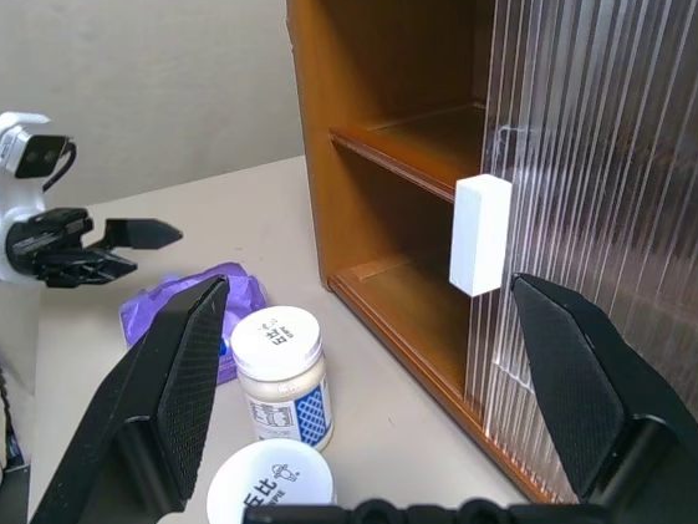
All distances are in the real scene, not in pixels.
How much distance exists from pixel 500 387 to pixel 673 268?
11.7 centimetres

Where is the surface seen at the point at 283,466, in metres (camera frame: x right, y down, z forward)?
(-0.028, 0.086, 0.205)

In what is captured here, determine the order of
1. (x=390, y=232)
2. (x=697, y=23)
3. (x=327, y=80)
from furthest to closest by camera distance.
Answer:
(x=390, y=232) → (x=327, y=80) → (x=697, y=23)

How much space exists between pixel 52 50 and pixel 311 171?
0.692 m

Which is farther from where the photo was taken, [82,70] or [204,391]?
[82,70]

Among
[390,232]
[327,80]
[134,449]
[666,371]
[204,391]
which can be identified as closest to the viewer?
[134,449]

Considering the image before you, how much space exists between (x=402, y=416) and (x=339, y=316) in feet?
0.376

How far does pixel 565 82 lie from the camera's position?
0.175 metres

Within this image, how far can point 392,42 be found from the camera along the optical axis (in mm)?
358

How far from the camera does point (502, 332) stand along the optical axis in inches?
9.57

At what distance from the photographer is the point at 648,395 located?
72mm

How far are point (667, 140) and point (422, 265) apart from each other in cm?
29.3

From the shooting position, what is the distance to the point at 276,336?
0.269 m

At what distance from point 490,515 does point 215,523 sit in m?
0.156

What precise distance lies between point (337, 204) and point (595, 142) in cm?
24.3

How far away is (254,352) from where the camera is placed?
26.0cm

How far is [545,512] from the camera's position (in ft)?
0.202

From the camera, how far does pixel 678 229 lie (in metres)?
0.157

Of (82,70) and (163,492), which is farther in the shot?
(82,70)

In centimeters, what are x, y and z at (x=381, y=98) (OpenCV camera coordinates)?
(2.4, -12.3, 37.2)

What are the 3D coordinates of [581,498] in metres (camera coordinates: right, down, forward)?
(0.037, 0.038, 0.079)

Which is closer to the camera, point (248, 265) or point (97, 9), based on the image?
point (248, 265)

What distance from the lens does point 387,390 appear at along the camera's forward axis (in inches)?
13.26
